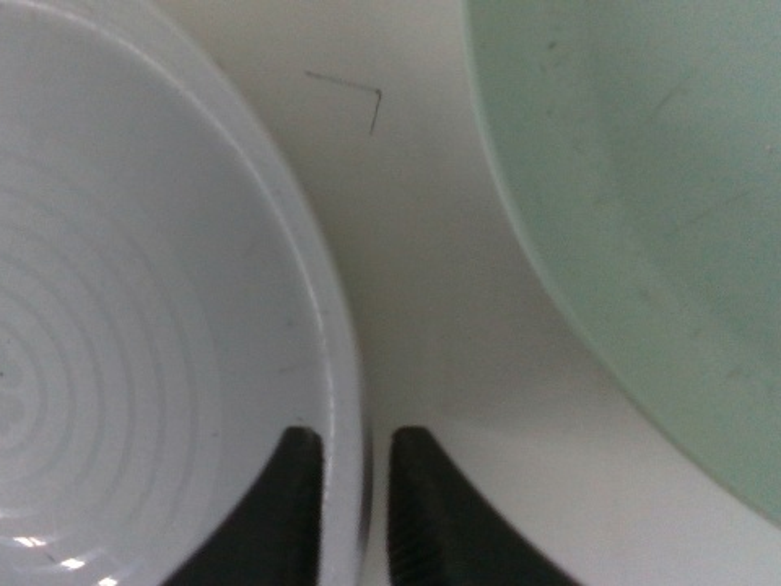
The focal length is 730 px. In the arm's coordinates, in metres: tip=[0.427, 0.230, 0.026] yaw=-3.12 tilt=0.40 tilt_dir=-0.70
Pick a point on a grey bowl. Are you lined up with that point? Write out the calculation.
Grey bowl: at (5, 310)
Going straight down, the gripper lands at: (368, 466)
Gap right in the image ~ -0.074 m
Gap up in the image ~ 0.027 m
Image right, in the arm's axes = (cos(yaw), sin(yaw)) = (cos(-3.12), sin(-3.12)) = (-1.000, -0.022)
Image up, in the arm's axes = (-sin(yaw), cos(yaw)) = (0.022, -1.000)
Move = gap right * image right + gap up * image up = -0.074 * (-1.000, -0.022) + 0.027 * (0.022, -1.000) = (0.075, -0.025) m
New position = tip + move = (0.427, 0.230) + (0.075, -0.025) = (0.502, 0.205) m
Length of the move = sqrt(0.075**2 + (-0.025)**2) = 0.079 m
Lined up (within 0.02 m)? 0.079 >= 0.02, so no
